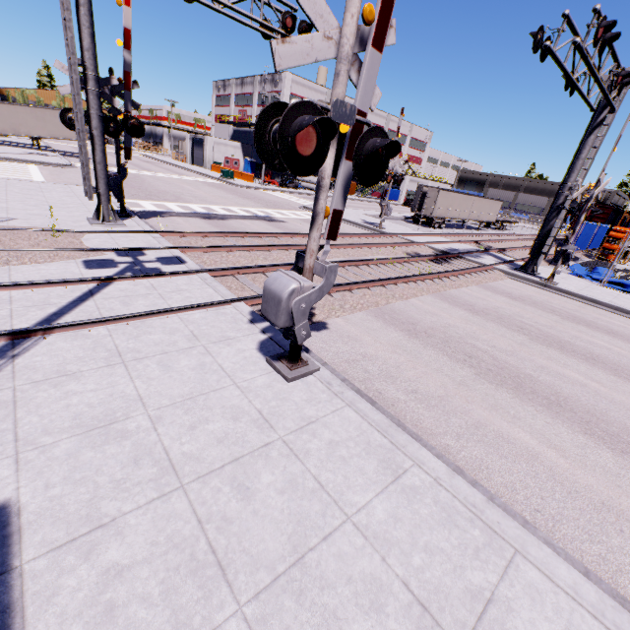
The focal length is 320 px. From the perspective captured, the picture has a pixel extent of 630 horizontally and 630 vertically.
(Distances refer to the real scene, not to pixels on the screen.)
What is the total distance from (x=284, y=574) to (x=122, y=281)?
7189 mm

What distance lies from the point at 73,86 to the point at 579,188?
21.2 metres

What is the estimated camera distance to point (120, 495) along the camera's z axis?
3.10 meters

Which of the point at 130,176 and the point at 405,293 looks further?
the point at 130,176

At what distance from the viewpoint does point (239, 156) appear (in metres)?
54.0

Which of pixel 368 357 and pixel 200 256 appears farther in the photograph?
pixel 200 256

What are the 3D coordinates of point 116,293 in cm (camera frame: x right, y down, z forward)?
(-436, -47, 692)

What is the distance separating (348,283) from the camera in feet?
33.0

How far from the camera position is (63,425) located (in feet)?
12.1

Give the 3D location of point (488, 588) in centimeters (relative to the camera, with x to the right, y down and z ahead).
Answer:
(161, 253, 292)

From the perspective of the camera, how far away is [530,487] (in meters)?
4.38

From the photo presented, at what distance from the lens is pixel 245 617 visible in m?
2.44

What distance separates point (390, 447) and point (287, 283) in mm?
2649

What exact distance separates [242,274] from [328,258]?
207 inches

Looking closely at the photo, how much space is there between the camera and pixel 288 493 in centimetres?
342

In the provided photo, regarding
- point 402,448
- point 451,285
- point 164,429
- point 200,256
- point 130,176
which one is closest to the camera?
point 164,429

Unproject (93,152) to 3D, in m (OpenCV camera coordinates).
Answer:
(-7.57, -5.56, 10.74)

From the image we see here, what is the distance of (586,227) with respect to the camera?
68.0 ft

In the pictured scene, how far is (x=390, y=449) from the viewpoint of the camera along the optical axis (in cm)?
423

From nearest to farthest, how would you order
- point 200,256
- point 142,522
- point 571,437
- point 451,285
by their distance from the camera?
point 142,522
point 571,437
point 200,256
point 451,285

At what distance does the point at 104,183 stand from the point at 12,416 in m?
10.3

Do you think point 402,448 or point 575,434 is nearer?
point 402,448

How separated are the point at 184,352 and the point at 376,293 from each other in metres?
6.72
